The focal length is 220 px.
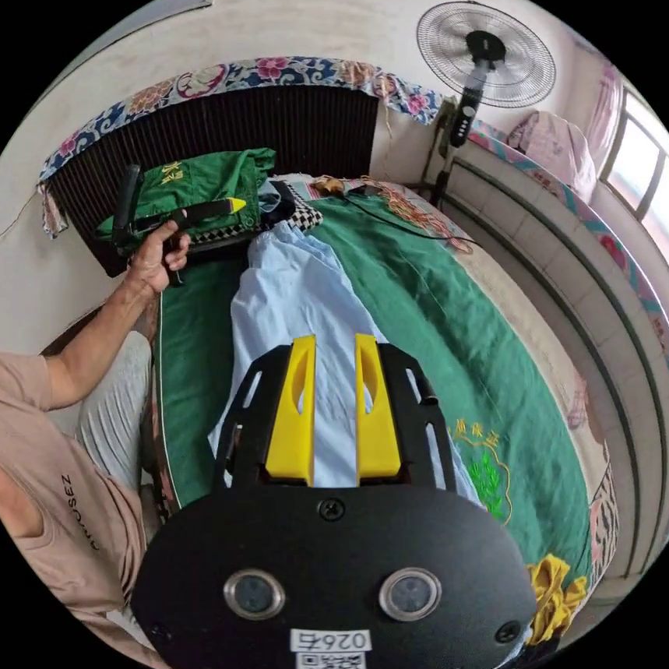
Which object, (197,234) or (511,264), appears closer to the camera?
(197,234)

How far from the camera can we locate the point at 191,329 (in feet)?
1.594

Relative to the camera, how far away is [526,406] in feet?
1.327

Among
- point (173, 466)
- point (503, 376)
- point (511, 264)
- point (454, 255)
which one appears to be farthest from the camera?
point (511, 264)

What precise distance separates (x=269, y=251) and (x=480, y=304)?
0.614 meters

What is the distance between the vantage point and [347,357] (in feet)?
1.431

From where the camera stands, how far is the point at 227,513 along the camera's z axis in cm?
4.1

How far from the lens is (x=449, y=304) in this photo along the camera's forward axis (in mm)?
563

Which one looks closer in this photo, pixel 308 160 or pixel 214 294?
pixel 214 294

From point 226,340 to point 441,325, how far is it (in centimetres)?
54.0

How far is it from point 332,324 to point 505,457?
502 millimetres

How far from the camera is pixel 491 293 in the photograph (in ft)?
2.058

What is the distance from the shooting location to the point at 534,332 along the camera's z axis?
1.845ft

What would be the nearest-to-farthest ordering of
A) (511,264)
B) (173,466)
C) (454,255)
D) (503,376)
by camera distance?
(173,466)
(503,376)
(454,255)
(511,264)

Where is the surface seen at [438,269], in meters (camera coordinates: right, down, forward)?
(0.320, -0.203, 0.626)

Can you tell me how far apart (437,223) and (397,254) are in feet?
1.087

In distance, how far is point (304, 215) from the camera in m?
0.630

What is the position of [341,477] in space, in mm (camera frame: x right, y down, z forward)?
(11, 254, 344)

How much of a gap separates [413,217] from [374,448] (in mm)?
939

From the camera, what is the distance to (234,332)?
0.447m

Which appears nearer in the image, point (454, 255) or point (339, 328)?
point (339, 328)

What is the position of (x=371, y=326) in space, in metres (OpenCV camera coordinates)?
(0.079, -0.017, 0.463)

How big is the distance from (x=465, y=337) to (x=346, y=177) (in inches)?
41.24
